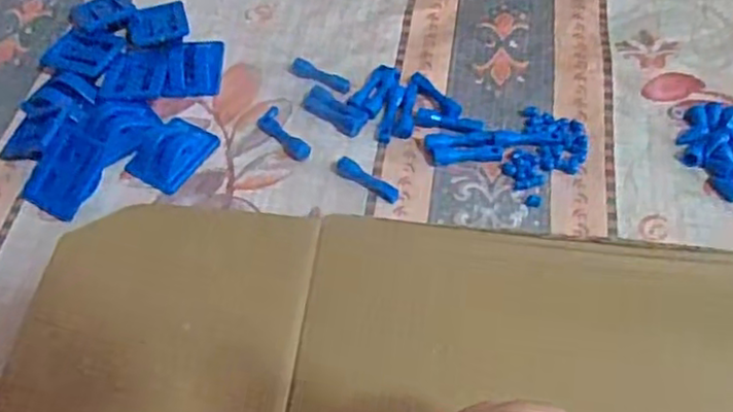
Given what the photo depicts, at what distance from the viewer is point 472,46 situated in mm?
432

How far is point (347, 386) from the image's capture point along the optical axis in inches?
12.20

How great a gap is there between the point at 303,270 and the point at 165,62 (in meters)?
0.17

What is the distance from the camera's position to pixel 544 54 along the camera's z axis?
426 millimetres

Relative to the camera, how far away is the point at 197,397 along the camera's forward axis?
30.5 centimetres

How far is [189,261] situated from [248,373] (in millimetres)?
68

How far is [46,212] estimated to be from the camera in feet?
1.22

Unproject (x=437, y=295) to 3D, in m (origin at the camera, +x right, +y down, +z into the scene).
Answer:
(0.034, 0.042, 0.334)

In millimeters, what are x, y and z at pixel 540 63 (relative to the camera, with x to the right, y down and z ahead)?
(105, -86, 422)

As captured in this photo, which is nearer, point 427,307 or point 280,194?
point 427,307

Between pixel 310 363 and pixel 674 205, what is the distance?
202mm

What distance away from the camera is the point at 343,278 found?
0.34 meters

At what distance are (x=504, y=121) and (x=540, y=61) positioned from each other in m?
0.05

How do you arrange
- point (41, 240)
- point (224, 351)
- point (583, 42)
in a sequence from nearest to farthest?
point (224, 351)
point (41, 240)
point (583, 42)

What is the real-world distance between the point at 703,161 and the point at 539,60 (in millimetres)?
110

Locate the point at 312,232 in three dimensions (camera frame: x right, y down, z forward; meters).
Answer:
(-0.027, 0.013, 0.354)

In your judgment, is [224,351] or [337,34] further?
[337,34]

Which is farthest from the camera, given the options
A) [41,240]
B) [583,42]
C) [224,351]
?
[583,42]

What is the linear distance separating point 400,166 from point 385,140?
0.065 ft

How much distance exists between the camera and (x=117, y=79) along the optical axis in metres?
0.41

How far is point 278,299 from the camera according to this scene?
334 mm

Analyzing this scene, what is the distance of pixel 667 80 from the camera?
40.8cm

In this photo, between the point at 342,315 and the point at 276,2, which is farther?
the point at 276,2
